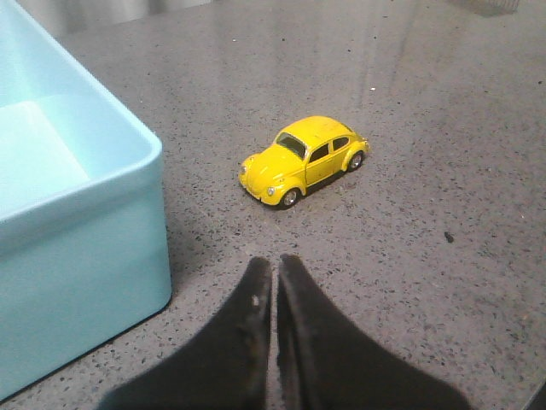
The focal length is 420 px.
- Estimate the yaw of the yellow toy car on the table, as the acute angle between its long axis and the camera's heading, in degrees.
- 53°
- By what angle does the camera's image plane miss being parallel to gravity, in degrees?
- 42°
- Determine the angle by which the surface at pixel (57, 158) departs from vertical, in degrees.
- 89°
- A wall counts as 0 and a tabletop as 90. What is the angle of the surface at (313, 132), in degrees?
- 82°
